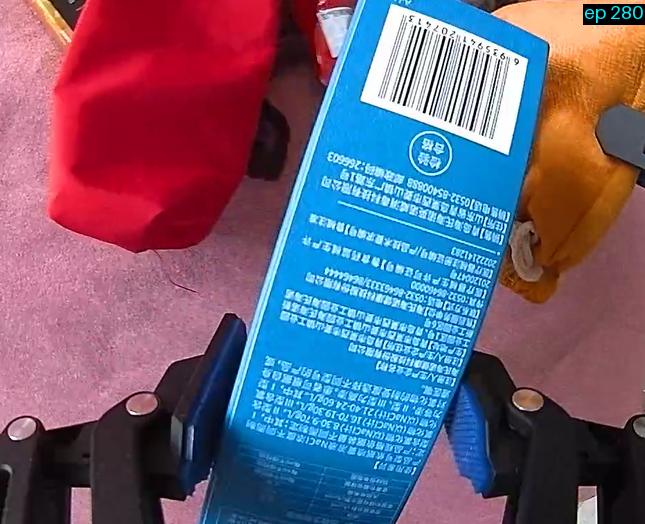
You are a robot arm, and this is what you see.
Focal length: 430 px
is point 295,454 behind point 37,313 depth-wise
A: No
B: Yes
A
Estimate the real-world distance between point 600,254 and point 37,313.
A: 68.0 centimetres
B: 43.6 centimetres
B
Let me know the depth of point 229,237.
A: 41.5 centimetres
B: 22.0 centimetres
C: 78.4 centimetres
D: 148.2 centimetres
B
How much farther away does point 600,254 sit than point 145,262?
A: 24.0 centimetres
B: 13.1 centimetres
B
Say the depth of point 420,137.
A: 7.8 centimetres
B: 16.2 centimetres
A
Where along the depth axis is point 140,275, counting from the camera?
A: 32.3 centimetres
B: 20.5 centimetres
B
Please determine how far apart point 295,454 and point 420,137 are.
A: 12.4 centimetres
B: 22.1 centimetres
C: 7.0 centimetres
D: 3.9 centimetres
C
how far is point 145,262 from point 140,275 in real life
0.7 centimetres
